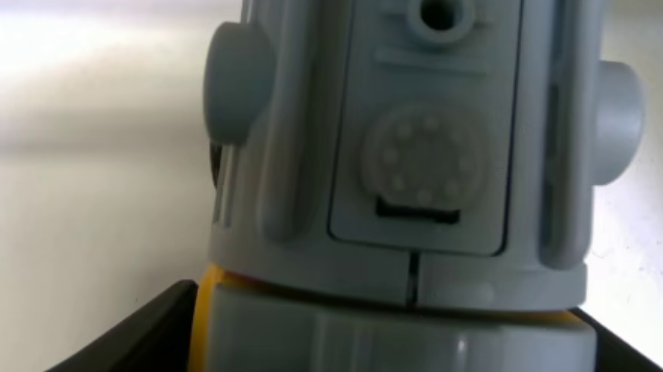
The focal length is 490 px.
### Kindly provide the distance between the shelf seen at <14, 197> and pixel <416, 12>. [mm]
112 mm.

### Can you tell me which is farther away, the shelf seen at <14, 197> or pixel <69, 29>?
Pixel <69, 29>.

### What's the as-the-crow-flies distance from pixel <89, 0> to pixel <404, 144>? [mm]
130 mm.

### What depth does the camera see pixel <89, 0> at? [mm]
147 mm.

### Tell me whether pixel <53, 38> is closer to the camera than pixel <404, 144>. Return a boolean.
False

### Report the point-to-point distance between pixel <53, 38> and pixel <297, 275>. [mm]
122 mm.

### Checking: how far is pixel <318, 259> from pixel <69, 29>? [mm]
123 mm.

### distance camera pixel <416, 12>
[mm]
63 mm.

